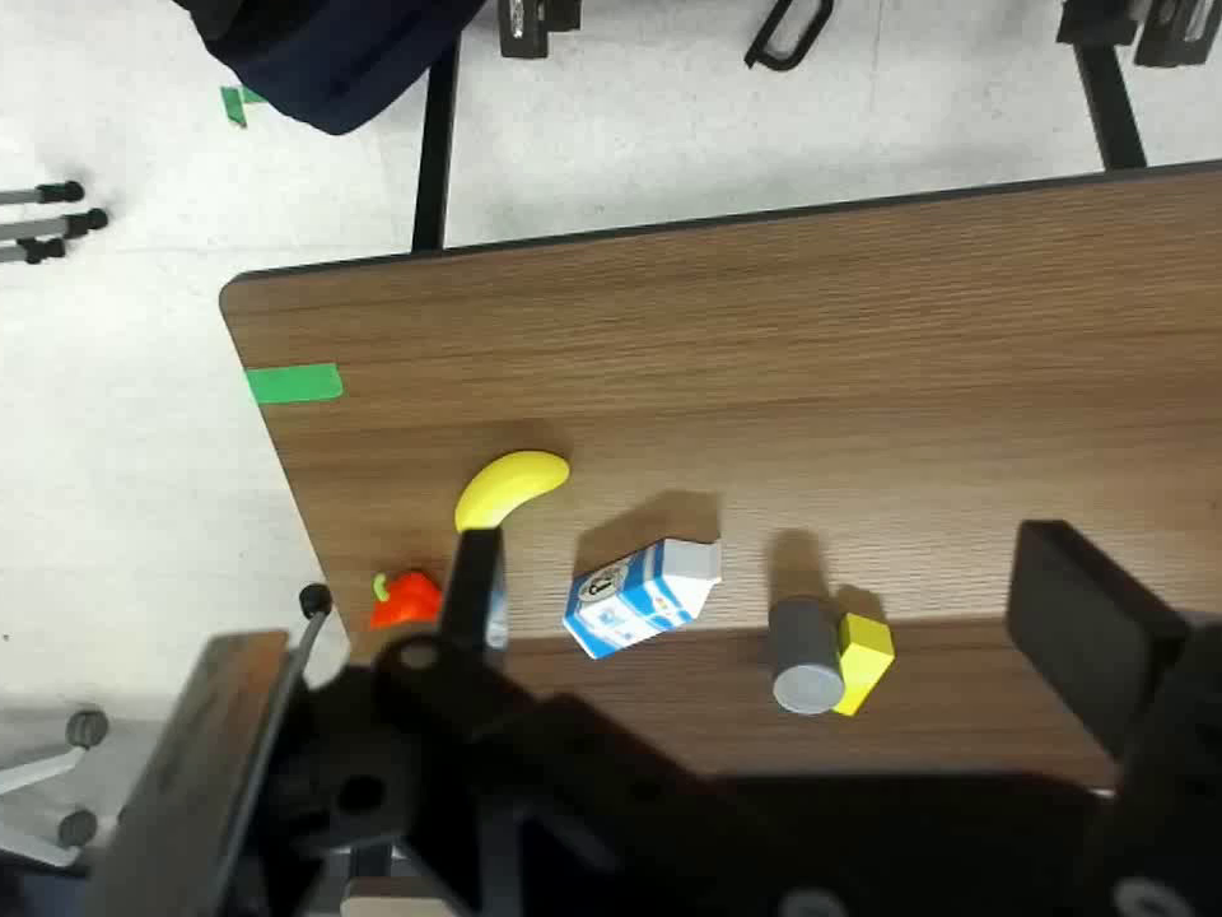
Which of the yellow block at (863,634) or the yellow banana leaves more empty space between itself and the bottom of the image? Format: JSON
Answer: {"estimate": "the yellow banana"}
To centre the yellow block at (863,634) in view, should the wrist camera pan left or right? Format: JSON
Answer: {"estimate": "right"}
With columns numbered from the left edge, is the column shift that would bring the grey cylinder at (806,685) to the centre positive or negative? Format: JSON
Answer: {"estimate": "negative"}
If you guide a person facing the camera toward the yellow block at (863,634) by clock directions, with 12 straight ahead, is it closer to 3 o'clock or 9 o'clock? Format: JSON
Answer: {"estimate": "9 o'clock"}
